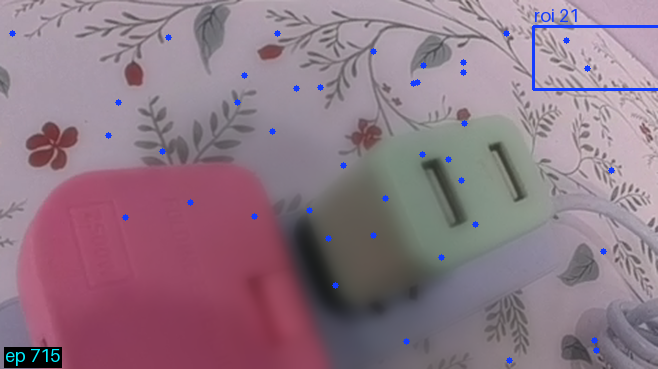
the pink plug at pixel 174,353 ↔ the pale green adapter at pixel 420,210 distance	5 cm
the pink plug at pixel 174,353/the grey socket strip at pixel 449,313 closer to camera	the pink plug
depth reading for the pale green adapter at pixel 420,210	8 cm
